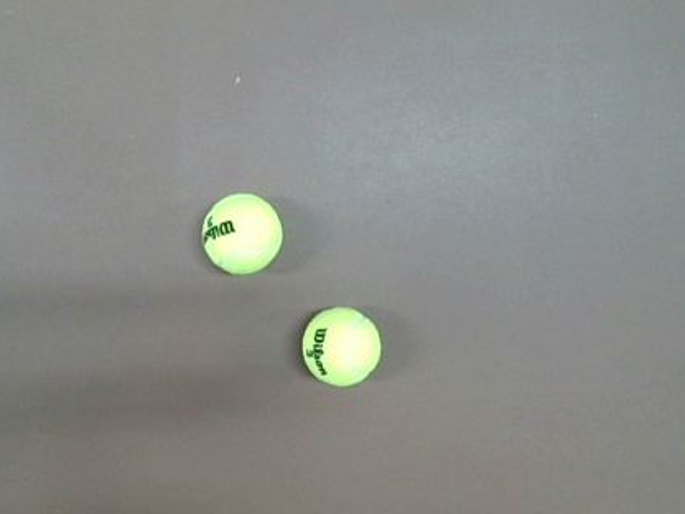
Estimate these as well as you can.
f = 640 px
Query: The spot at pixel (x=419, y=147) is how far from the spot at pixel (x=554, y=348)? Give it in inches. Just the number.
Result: 8.8
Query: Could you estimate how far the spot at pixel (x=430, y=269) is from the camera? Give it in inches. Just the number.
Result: 23.3
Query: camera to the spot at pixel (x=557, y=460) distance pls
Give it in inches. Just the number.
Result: 24.1
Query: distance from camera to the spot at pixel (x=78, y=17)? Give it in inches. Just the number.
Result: 21.9
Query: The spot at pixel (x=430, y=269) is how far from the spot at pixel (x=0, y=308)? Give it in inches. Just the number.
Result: 15.8
